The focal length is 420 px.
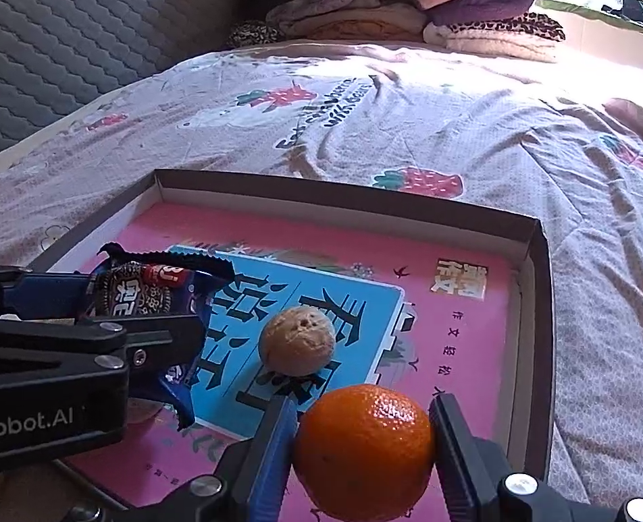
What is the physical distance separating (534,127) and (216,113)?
38.9 centimetres

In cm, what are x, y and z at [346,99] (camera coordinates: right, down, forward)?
(2.8, -20.6, 50.0)

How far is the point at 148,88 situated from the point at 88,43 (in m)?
0.287

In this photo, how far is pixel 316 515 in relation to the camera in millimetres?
128

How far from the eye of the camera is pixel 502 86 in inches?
21.69

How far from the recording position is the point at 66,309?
0.152 meters

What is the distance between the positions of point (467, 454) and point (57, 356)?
0.310ft

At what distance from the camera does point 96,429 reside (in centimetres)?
7.7

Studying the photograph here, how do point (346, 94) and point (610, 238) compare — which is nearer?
point (610, 238)

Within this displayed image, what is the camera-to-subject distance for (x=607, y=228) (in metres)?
0.266

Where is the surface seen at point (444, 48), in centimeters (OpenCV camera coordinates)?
(30.7, -57.0, 95.7)

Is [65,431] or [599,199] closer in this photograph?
[65,431]

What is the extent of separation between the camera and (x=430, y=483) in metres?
0.132

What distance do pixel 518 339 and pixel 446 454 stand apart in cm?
11.7

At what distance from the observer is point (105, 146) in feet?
1.546

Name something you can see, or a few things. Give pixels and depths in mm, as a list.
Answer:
- walnut (297,340): 171 mm
- mandarin (365,452): 93 mm

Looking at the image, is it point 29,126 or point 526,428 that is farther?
point 29,126

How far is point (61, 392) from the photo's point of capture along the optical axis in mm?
69
